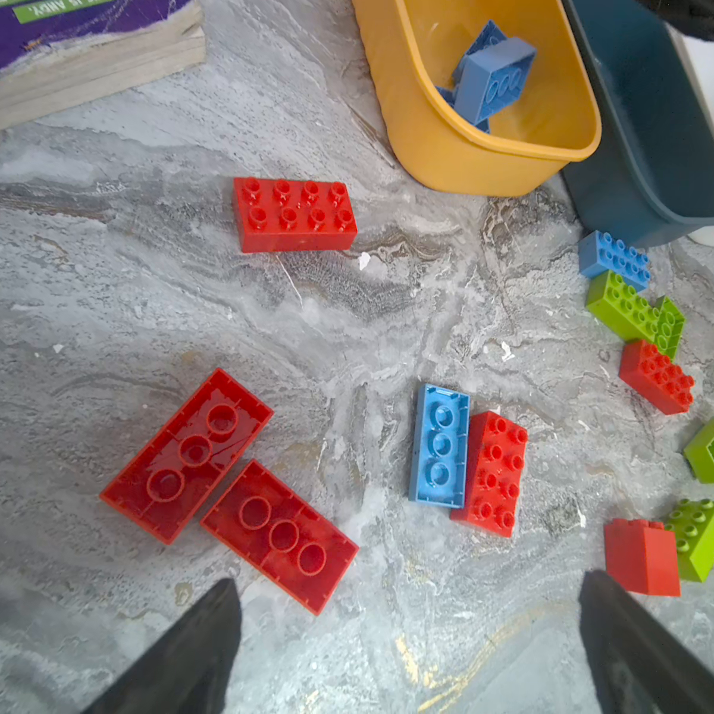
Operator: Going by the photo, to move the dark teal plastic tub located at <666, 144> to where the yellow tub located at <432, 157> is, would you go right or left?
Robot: Left.
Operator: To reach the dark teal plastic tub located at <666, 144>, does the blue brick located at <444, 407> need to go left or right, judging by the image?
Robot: Right.
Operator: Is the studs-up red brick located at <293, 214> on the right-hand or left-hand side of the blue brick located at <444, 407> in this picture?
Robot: Left.
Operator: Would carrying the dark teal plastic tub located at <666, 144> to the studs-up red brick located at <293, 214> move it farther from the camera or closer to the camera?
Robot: Closer.
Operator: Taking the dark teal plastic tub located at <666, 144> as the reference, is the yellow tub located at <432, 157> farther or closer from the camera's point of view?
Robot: Closer.
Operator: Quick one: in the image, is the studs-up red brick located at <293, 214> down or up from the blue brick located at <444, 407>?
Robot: Up.
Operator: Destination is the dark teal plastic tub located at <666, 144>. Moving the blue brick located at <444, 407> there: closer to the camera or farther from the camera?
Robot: Farther.
